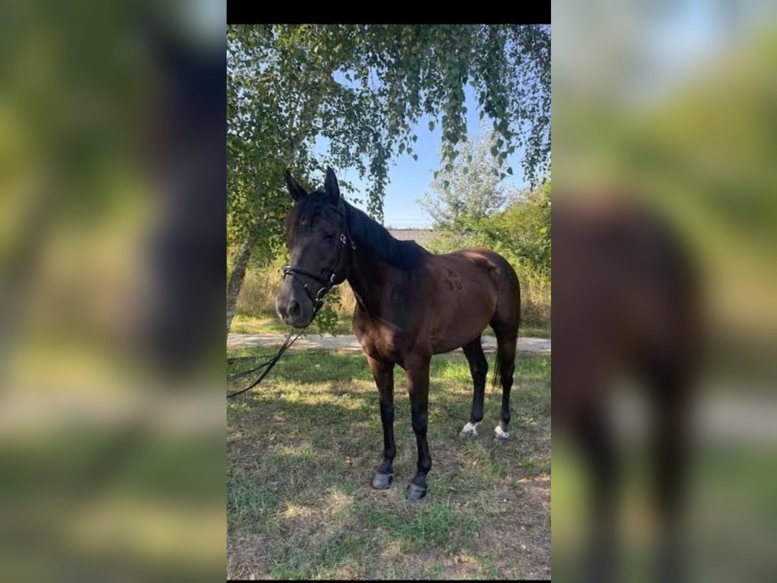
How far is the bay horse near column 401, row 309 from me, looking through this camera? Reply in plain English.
The depth is 2.70 m.
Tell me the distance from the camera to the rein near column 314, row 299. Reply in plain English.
About 2.32 m from the camera.
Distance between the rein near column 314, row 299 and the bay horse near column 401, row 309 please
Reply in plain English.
It's about 0.60 m.
